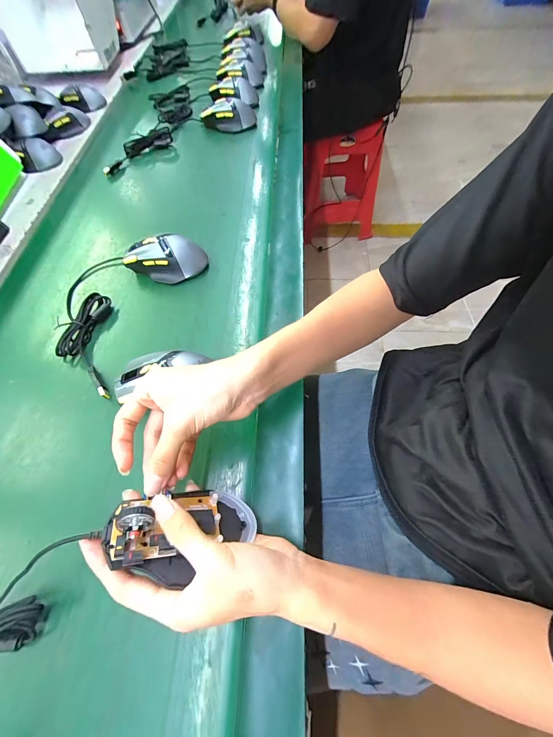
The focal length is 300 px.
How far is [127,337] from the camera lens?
404 millimetres

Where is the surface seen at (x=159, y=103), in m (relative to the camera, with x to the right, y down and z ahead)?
(-0.265, -0.598, 0.669)

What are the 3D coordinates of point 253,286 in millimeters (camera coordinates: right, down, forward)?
(-33, -116, 421)

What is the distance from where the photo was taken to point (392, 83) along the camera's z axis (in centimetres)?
102.4

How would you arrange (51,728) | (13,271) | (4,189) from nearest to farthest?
(51,728) < (13,271) < (4,189)

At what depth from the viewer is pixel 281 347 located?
0.266 metres

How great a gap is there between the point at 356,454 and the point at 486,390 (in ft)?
0.566

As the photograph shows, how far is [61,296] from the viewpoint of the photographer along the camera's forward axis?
1.393 feet

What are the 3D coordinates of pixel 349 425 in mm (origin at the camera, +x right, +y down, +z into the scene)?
(104, 81, 420)

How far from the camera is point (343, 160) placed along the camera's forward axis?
4.871ft

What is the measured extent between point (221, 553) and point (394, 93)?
1.496 meters

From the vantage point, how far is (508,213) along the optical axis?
226 millimetres

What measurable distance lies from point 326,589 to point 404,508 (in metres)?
0.130

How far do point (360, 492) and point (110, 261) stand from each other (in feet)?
1.577

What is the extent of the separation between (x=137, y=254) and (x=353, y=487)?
16.85 inches

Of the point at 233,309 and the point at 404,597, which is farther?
the point at 233,309

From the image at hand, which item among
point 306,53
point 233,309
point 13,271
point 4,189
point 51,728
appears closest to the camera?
point 51,728

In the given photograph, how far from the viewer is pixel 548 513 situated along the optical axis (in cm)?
24.3

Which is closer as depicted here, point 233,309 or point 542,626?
point 542,626

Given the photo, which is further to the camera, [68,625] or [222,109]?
[222,109]

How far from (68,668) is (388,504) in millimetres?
308

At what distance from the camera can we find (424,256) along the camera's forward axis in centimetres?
29.1

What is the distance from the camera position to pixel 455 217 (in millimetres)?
267
